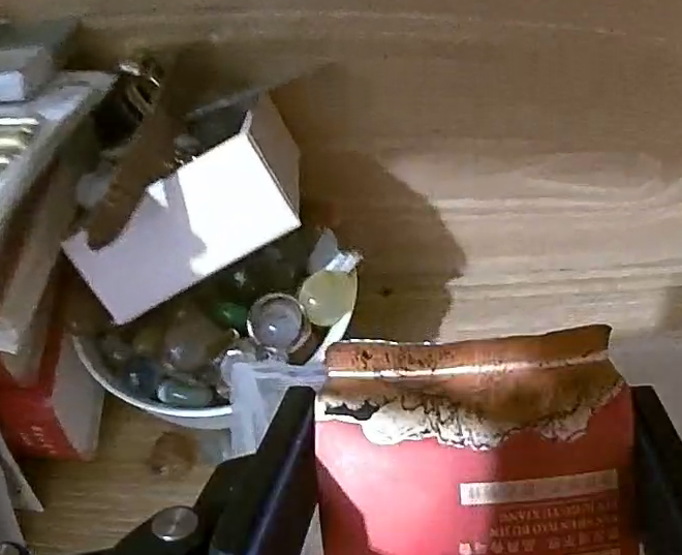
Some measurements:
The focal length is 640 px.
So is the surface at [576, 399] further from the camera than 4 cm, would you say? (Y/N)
Y
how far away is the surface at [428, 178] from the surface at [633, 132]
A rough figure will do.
9 cm
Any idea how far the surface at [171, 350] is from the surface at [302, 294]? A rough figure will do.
5 cm
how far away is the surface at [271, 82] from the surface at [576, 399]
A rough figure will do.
18 cm
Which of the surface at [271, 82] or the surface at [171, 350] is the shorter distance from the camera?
The surface at [171, 350]
